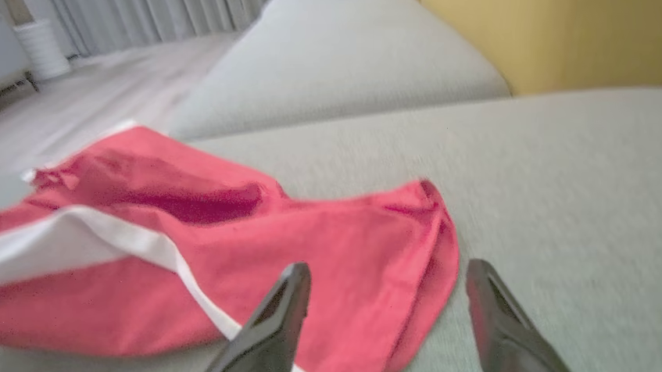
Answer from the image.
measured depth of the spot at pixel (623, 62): 0.495 m
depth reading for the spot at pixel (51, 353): 0.207 m
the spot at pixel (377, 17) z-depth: 0.977 m
